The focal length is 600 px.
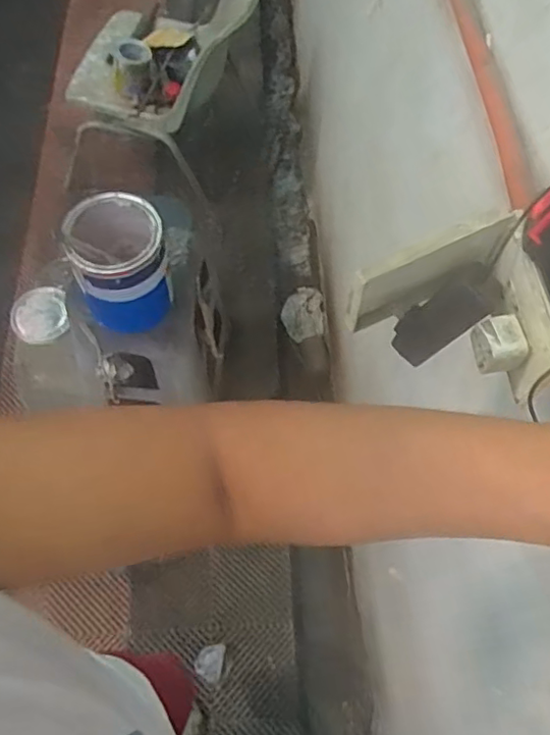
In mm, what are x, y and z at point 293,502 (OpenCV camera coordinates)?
(11, 78, 350)

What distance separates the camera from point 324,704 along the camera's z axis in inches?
63.16

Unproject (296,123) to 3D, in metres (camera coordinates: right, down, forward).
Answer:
(0.086, -0.960, 2.371)

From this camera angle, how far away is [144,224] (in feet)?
3.54

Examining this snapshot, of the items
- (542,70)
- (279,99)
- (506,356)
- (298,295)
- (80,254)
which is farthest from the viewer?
(279,99)

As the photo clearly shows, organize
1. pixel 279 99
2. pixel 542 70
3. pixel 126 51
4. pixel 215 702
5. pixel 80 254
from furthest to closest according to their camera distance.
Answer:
pixel 279 99 > pixel 126 51 > pixel 215 702 > pixel 80 254 > pixel 542 70

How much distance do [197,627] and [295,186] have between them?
1.61 meters

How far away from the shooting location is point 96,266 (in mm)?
995

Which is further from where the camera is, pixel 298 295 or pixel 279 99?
pixel 279 99

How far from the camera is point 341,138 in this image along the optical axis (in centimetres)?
159.2

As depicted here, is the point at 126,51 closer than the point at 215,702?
No

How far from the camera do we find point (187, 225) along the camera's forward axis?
50.61 inches

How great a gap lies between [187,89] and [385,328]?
84.9cm

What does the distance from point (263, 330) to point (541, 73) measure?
1418 mm

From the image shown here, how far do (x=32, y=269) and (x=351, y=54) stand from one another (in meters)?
1.10

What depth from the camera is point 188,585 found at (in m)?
1.48

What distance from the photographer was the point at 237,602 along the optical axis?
58.41 inches

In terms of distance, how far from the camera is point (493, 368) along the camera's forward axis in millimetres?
454

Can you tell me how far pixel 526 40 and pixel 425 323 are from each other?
28.3 centimetres

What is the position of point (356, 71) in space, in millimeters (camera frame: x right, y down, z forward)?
(177, -638, 1296)

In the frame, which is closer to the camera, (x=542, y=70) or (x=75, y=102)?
(x=542, y=70)

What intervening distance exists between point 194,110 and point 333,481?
1.57 metres

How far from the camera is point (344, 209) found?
5.718 feet
